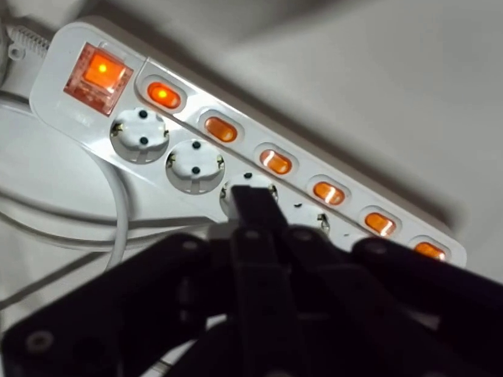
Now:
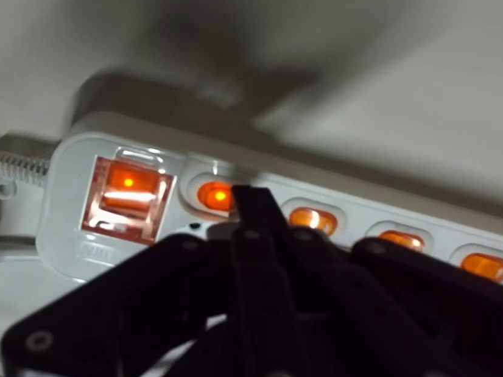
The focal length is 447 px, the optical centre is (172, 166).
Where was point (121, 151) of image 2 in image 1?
[103, 43]
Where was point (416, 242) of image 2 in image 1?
[285, 163]
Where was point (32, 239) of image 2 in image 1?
[26, 99]
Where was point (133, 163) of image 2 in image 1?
[109, 54]
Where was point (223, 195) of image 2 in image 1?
[165, 95]
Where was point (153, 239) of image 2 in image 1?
[109, 112]
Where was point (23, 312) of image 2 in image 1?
[6, 154]
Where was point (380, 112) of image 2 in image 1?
[292, 72]
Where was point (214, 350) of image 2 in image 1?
on the gripper
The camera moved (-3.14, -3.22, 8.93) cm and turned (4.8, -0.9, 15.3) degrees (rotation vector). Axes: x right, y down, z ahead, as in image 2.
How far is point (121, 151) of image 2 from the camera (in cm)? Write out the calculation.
Match in image 1: (103, 43)
Lens distortion: small
Corrected for the turn = (103, 43) rotated by (-4.8, 0.9, -15.3) degrees = (87, 103)
Disparity in y = 103 - 151 = -48 px
Pixels from centre = 103 - 166 = -63 px
Depth = (focal length · move down - pixels from centre · move ahead) / disparity = (447 · (-3.22) - (-63) · 8.93) / (-48) = (-1439.34 - (-562.59)) / (-48) = -876.75 / (-48) = 18.3 cm
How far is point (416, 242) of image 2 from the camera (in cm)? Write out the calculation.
Match in image 1: (285, 163)
Lens distortion: small
Corrected for the turn = (285, 163) rotated by (-4.8, 0.9, -15.3) degrees = (293, 169)
Disparity in x = 293 - 416 = -123 px
Pixels from centre = 293 - 172 = 121 px
Depth = (focal length · move right - pixels from centre · move ahead) / disparity = (447 · (-3.14) - 121 · 8.93) / (-123) = (-1403.58 - 1080.53) / (-123) = -2484.11 / (-123) = 20.2 cm
